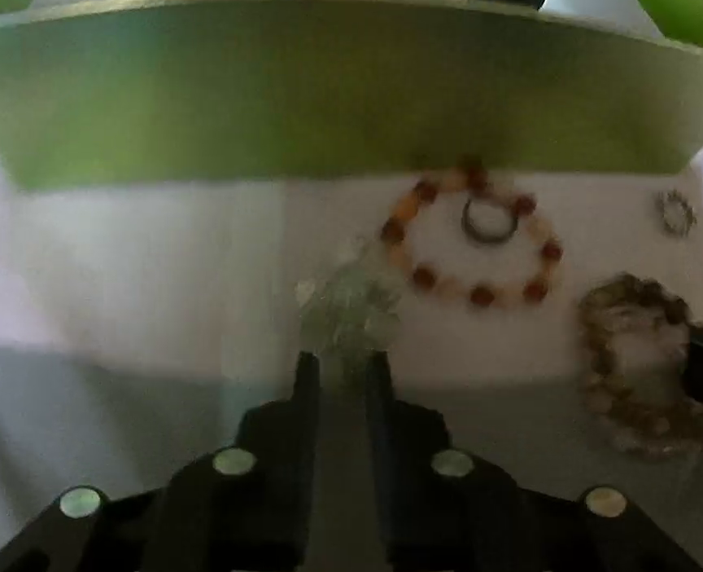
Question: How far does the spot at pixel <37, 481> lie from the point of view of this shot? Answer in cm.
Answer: 10.9cm

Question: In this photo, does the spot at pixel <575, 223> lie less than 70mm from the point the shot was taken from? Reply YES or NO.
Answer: NO

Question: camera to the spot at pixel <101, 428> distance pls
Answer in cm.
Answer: 11.9cm

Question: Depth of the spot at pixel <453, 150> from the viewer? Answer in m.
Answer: 0.156m

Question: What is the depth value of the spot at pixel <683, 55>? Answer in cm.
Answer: 11.9cm

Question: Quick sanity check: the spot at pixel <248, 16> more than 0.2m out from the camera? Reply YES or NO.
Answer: NO

